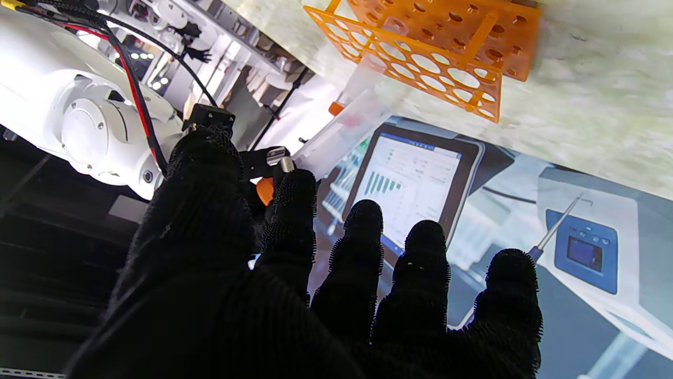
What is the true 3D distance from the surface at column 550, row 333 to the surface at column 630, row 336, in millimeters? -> 99 mm
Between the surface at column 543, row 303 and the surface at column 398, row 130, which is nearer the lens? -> the surface at column 543, row 303
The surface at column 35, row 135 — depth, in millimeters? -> 271 mm
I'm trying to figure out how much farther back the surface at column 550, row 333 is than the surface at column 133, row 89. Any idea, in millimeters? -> 216 mm
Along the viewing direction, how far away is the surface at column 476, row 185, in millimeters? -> 680 mm
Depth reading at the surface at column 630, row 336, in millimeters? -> 411 mm
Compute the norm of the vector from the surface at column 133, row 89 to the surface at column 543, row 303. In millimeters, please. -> 667 mm
